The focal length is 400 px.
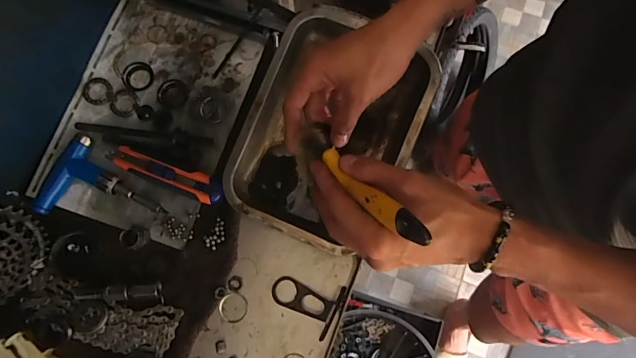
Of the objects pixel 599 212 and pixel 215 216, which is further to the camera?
pixel 215 216

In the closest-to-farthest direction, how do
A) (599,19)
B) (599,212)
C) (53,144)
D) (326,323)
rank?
(599,19), (599,212), (326,323), (53,144)

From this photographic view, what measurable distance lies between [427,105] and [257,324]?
0.318 m

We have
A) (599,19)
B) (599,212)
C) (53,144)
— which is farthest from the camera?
(53,144)

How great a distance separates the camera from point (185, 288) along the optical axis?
1.554 feet

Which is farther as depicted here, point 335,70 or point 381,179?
point 335,70

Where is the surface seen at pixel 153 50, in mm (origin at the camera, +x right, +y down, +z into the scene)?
(-221, -173, 539)

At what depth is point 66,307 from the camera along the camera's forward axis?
46.7 centimetres

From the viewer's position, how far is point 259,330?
0.466m

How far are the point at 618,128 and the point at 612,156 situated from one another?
2.6 cm

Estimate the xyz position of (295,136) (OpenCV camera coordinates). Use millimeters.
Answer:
(-23, -43, 401)

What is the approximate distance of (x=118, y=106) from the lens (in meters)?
0.523

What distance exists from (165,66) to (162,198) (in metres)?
0.178

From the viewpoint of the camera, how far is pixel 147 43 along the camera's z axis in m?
0.542

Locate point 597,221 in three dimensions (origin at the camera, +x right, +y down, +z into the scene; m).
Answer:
(0.251, 0.038, 0.361)

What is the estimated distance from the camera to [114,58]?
0.535 m

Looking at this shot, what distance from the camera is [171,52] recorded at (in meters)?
0.539

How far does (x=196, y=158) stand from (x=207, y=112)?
6.5 cm

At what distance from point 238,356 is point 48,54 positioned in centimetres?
42.8

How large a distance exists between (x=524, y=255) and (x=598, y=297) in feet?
0.185

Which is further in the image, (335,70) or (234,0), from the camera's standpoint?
(234,0)

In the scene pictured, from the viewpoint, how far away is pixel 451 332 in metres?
1.190

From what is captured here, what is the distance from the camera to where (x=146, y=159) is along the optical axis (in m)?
0.489
